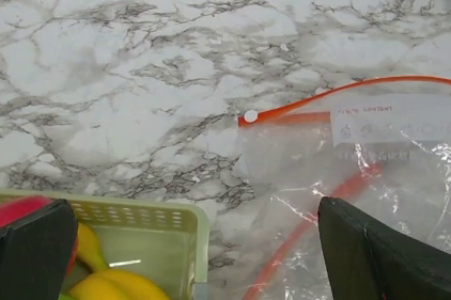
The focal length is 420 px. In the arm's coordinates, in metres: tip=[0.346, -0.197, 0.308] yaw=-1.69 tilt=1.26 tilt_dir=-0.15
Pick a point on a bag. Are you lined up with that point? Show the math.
Bag: pixel (397, 144)
Where the gripper would land, going straight down: (184, 281)
Offset right in the picture ≈ 0.184 m
Offset up in the picture ≈ 0.107 m
Picture right, in the arm's axes = (cos(yaw), sin(yaw)) = (cos(-1.69), sin(-1.69)) = (-0.119, -0.993)
Picture up, in the arm's axes = (-sin(yaw), cos(yaw)) = (0.993, -0.119)
Move = offset right · picture right + offset up · picture up = 0.184 · (-0.119, -0.993) + 0.107 · (0.993, -0.119) = (0.084, -0.195) m
Target = tip + move = (0.346, -0.197) + (0.084, -0.195) = (0.430, -0.392) m
Distance to move = √(0.084² + (-0.195)²) = 0.212 m
Lined up (within 0.02 m)? 0.212 ≥ 0.02, so no
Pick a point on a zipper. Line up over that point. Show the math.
Zipper: pixel (275, 116)
Where the gripper would land, going straight down: (184, 281)
Offset right in the picture ≈ 0.097 m
Offset up in the picture ≈ 0.175 m
Picture right, in the arm's axes = (cos(yaw), sin(yaw)) = (cos(-1.69), sin(-1.69)) = (-0.119, -0.993)
Picture up, in the arm's axes = (-sin(yaw), cos(yaw)) = (0.993, -0.119)
Move = offset right · picture right + offset up · picture up = 0.097 · (-0.119, -0.993) + 0.175 · (0.993, -0.119) = (0.162, -0.117) m
Target = tip + move = (0.346, -0.197) + (0.162, -0.117) = (0.508, -0.314) m
Distance to move = √(0.162² + (-0.117)²) = 0.200 m
Already lined up (within 0.02 m)? 0.200 ≥ 0.02, so no
